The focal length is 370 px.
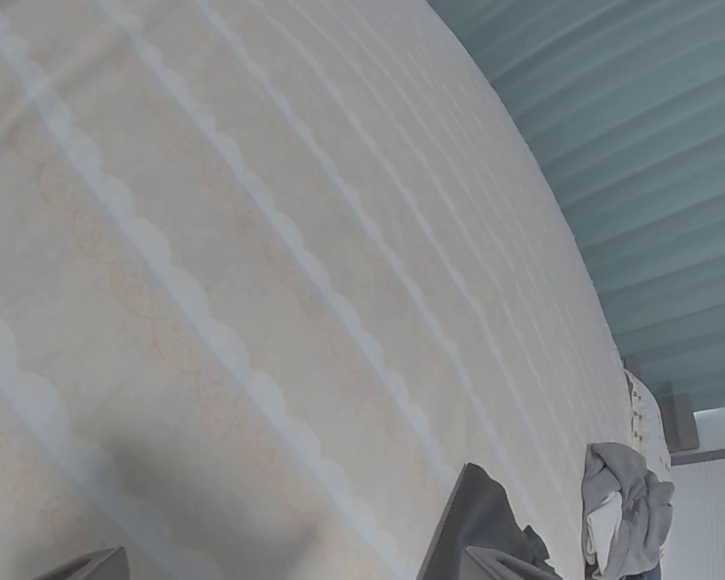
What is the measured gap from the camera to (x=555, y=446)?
1.388 ft

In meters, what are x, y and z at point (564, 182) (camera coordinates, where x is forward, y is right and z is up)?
(1.404, 0.797, 0.446)

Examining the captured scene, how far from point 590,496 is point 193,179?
63.3 centimetres

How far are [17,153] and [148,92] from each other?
3.31 inches

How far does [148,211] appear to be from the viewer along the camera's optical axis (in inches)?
5.92

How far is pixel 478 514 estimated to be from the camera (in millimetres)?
225

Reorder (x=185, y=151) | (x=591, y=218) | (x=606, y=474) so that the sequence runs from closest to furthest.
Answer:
(x=185, y=151), (x=606, y=474), (x=591, y=218)

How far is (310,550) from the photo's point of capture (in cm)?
14.1

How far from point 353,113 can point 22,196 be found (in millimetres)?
275

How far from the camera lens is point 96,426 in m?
0.100

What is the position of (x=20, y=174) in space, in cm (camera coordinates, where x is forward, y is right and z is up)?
(11.2, -13.5, 5.7)

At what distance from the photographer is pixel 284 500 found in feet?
0.468

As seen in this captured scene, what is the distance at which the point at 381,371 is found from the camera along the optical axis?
0.728 ft

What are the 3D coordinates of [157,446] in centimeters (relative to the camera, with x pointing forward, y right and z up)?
(11.4, -7.6, -5.7)

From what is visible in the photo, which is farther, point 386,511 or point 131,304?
point 386,511

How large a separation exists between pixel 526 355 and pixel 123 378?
424mm

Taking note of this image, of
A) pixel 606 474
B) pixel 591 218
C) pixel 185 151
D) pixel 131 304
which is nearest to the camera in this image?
pixel 131 304

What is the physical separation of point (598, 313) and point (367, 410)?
3.760ft

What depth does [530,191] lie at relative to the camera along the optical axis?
0.818 metres

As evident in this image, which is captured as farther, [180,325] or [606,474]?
[606,474]

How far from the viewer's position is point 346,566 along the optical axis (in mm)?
151

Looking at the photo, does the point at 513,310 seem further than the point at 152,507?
Yes

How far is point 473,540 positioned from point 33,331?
0.276 meters
